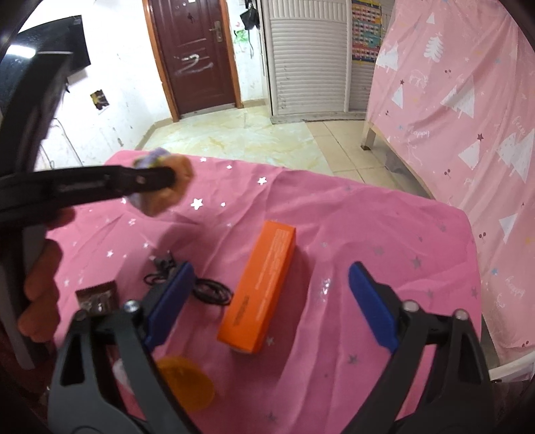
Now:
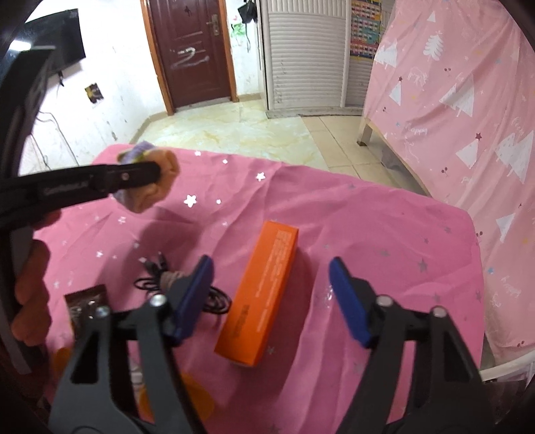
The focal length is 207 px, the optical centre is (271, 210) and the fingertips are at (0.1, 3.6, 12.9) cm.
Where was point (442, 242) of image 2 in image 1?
[437, 241]
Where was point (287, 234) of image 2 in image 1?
[284, 232]
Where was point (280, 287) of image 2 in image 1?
[278, 280]
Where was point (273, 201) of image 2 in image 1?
[274, 203]
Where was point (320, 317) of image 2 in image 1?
[316, 310]
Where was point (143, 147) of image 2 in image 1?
[159, 153]
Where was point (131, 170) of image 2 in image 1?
[146, 174]
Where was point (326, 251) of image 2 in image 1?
[323, 249]
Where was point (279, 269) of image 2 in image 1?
[277, 264]
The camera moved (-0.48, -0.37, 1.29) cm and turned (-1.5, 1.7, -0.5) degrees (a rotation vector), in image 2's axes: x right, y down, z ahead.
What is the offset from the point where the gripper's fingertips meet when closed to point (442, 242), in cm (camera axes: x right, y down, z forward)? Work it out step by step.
Same point in image 1: (437, 241)
Lens distortion: too large to triangulate
Depth ≈ 14.0 cm
Right of the camera ≈ 15.8 cm
Down from the camera ≈ 3.0 cm
Offset = (right, down, depth) − fingertips = (15.8, 3.0, 14.0) − (0.1, 3.6, 12.9) = (15.7, -0.6, 1.1) cm
Between the fingers? no
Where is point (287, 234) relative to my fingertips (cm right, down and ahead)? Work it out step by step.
Same point in image 1: (284, 232)
Lens distortion: small
Without the rotation = (284, 232) rotated by (1.5, -1.7, 0.5) degrees = (278, 227)
Shift in x = 278 − 287 = -9 px, too small to triangulate
Depth ≈ 13.2 cm
Right of the camera = (x − centre x) × depth / focal length = (287 − 271) × 13.2 / 207 = 1.0 cm
Down from the camera = (y − centre y) × depth / focal length = (234 − 210) × 13.2 / 207 = 1.5 cm
Offset = (right, down, depth) − fingertips = (1.0, 1.5, 13.2) − (0.1, 3.6, 12.9) = (0.9, -2.1, 0.3) cm
Between the fingers? no
